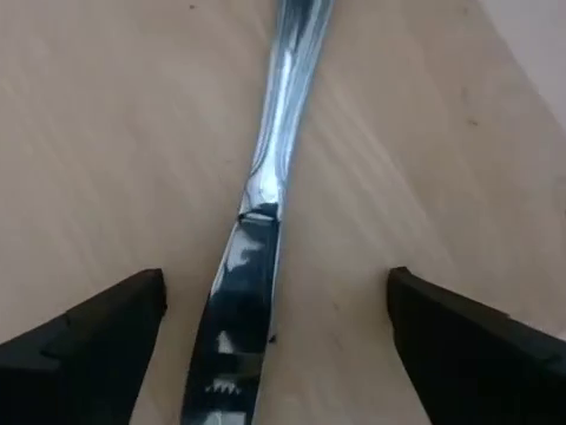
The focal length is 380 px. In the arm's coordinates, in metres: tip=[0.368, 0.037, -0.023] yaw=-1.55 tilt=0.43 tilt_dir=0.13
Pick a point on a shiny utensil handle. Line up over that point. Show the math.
Shiny utensil handle: at (269, 170)
Going straight down, the gripper lands at: (276, 279)
Gap right in the image ≈ -0.001 m
Gap up in the image ≈ 0.028 m
Image right, in the arm's axes = (cos(yaw), sin(yaw)) = (cos(-1.55), sin(-1.55)) = (0.021, -1.000)
Image up, in the arm's axes = (-sin(yaw), cos(yaw)) = (1.000, 0.021)
Move = gap right · image right + gap up · image up = -0.001 · (0.021, -1.000) + 0.028 · (1.000, 0.021) = (0.028, 0.002) m
Target = tip + move = (0.368, 0.037) + (0.028, 0.002) = (0.396, 0.039) m
Distance to move = √(0.028² + 0.002²) = 0.028 m
Already lined up (within 0.02 m)? 0.028 ≥ 0.02, so no
